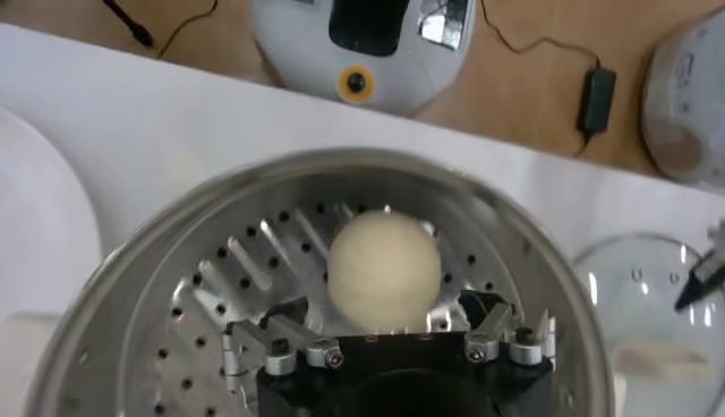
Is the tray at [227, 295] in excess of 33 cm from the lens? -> No.
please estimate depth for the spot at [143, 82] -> Roughly 35.2 cm.
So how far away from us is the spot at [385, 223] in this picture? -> Roughly 22.0 cm.
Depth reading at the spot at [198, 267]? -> Roughly 23.7 cm.
